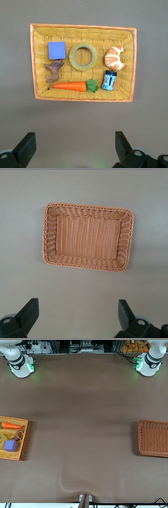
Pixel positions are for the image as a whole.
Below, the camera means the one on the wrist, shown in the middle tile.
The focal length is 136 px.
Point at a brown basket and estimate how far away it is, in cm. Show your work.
Location: (50, 237)
Edge pixels: (43, 232), (131, 241)
Span in the image = sqrt((131 - 43)^2 + (241 - 232)^2) = 88 px
True span ≈ 34.7 cm
Depth = focal length * true span / span in the image = 136 * 34.7 / 88 = 53.6 cm
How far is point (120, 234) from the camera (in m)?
0.573
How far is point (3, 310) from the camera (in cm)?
66.2
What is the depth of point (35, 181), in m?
0.559
